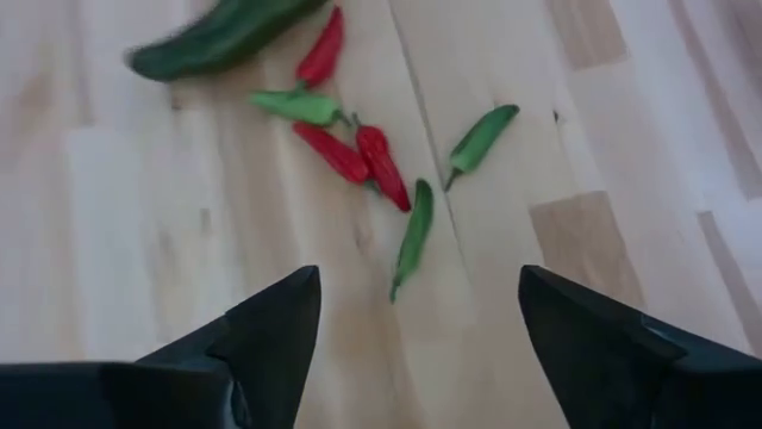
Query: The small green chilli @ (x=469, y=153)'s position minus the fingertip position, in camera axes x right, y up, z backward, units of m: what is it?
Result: 0.037, 0.055, -0.105
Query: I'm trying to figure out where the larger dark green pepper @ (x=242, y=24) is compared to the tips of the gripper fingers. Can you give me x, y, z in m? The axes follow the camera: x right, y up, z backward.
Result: -0.092, 0.130, -0.109
